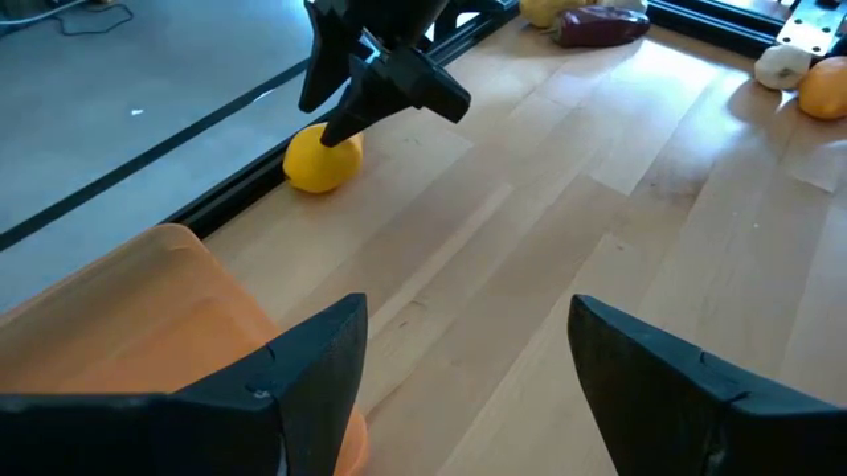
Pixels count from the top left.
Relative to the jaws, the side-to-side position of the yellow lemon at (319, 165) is 10 cm to the left.
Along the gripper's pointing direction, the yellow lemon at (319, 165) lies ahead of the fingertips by 25 cm.
